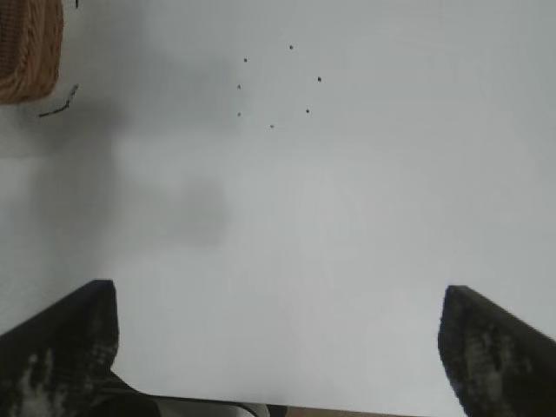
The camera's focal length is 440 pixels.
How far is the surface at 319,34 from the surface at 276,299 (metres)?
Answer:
approximately 0.261 m
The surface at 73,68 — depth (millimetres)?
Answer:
approximately 444 mm
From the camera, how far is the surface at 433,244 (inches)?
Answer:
approximately 15.7 in
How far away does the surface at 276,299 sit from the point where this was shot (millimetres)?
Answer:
approximately 390 mm
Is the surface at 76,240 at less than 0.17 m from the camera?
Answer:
nope
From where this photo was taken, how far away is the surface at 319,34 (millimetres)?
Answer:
approximately 445 mm
